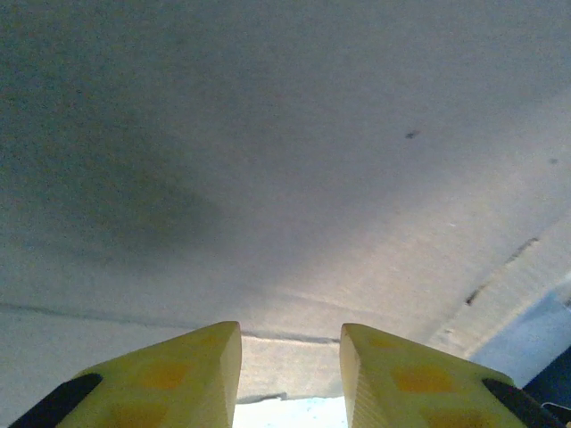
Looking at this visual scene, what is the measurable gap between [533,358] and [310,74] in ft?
1.889

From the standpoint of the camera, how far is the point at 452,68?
116 millimetres

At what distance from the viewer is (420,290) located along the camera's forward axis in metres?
0.199

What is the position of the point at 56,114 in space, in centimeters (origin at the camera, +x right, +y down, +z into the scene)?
(-4.9, -2.1, 7.3)

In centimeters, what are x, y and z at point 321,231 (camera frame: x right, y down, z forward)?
(1.4, 0.7, 13.2)

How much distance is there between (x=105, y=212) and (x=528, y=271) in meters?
0.278

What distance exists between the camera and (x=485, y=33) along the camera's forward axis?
11.4 centimetres

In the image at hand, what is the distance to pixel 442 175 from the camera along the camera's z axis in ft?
0.481

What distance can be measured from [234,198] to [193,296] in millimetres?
40

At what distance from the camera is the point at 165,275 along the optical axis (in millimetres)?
110

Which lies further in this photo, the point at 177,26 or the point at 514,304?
the point at 514,304

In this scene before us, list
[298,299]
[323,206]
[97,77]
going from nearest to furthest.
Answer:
[97,77] < [323,206] < [298,299]

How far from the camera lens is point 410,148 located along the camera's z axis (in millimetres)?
129

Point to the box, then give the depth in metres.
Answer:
(285, 160), 0.107 metres

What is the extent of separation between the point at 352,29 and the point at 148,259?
8.7 cm

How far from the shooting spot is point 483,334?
289 millimetres

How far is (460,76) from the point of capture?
0.120 m
